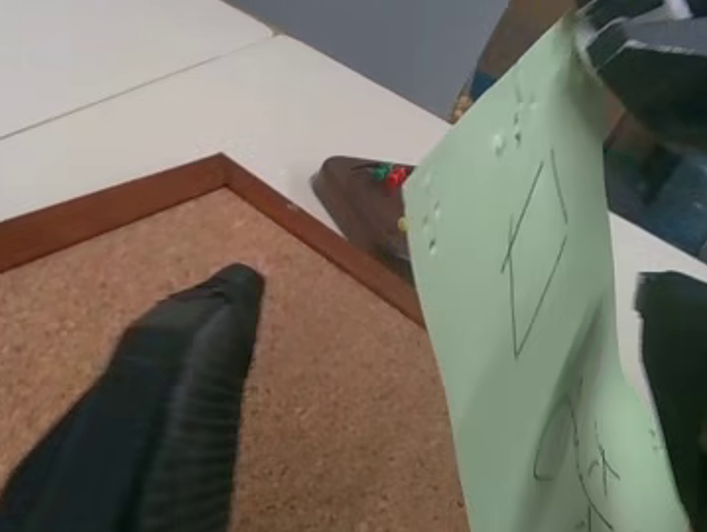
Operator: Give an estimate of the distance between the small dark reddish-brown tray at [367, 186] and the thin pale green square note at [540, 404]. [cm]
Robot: Estimated: 28.0cm.
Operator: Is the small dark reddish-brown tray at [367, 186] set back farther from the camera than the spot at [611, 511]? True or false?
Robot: True.
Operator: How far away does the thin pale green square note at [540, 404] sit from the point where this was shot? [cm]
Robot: The depth is 10.8cm.
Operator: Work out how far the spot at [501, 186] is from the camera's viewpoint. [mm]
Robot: Maybe 112mm.
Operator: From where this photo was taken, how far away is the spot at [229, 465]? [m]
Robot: Close to 0.091m.
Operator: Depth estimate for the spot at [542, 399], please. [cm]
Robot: About 10.9cm from the camera.
